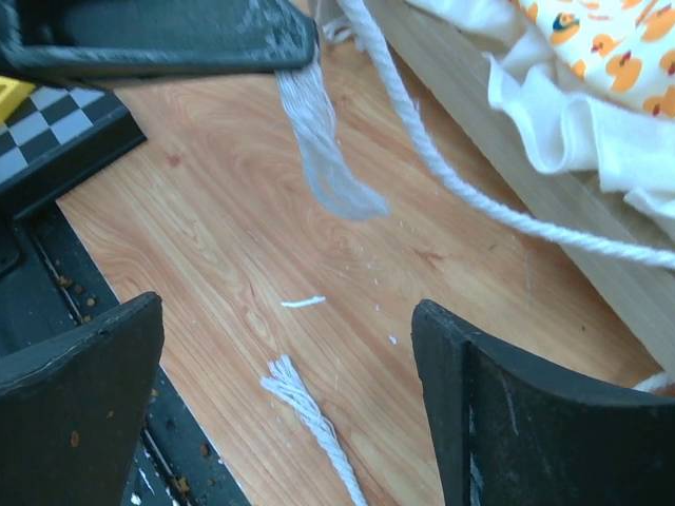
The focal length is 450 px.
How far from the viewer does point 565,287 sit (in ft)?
1.05

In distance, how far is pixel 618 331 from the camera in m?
0.30

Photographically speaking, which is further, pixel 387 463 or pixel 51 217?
pixel 51 217

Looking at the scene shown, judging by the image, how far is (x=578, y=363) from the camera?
0.29 metres

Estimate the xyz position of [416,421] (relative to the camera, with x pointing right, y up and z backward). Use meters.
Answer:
(0.049, -0.105, -0.288)

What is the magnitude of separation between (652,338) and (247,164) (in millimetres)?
329

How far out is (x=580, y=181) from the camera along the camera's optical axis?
0.22 metres

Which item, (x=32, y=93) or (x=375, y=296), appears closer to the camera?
(x=375, y=296)

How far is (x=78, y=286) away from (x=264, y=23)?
13.73 inches

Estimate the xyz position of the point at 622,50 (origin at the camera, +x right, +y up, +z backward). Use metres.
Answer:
(0.126, 0.090, -0.208)

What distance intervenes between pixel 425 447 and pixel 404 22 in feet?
0.93

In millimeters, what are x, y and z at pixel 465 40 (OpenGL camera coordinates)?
(77, 128, -277)

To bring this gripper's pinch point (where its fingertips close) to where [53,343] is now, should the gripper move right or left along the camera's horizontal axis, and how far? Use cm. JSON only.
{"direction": "left", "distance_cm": 4.7}

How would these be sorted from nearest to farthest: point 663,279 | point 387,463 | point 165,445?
point 663,279
point 387,463
point 165,445

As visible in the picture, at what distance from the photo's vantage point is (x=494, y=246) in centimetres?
34.3

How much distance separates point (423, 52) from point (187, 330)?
263 millimetres

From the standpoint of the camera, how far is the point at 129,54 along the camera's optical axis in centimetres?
12.1

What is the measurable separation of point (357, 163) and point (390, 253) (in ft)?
0.32

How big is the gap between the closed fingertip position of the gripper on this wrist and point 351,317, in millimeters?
184

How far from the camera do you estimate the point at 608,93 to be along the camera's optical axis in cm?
21.7

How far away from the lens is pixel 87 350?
9.4cm

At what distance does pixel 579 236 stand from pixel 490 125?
0.09 metres

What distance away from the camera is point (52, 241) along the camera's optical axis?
1.369 ft

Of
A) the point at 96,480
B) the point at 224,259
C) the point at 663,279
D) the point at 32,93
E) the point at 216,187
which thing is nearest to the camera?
the point at 96,480

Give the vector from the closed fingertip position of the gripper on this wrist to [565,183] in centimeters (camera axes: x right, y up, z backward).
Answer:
(12.7, 5.1, -7.7)

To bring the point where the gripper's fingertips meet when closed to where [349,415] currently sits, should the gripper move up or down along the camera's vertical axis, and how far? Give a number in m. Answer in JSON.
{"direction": "down", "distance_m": 0.088}

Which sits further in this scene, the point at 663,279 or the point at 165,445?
the point at 165,445
